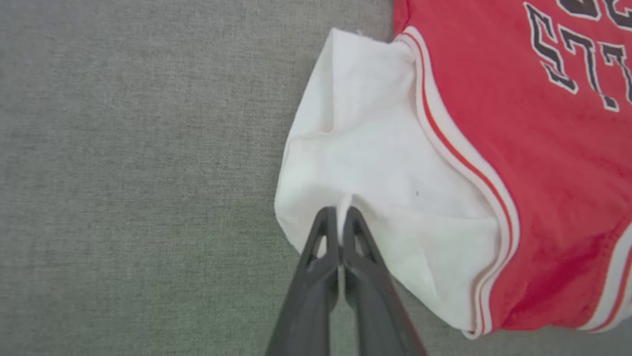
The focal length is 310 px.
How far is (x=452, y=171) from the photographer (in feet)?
0.47

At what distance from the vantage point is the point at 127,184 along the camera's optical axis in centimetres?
13.9

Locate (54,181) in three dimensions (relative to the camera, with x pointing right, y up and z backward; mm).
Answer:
(-109, -2, -137)

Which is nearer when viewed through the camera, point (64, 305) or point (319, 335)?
point (319, 335)

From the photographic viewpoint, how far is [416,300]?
14.6 cm

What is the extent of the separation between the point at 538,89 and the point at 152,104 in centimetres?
20.9

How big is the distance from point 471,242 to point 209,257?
11.3 centimetres

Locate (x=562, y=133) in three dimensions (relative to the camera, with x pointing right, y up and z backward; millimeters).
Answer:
(142, 25, -168)

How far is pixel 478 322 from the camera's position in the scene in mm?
132

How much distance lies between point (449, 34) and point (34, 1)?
0.709 feet

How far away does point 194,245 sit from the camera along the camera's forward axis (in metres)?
0.14

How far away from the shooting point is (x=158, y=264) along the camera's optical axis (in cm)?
13.6

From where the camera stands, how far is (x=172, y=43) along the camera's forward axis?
0.15 metres

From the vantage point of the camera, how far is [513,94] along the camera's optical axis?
16.8 centimetres

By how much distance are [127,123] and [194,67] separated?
0.04 meters

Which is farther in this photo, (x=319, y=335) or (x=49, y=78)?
(x=49, y=78)
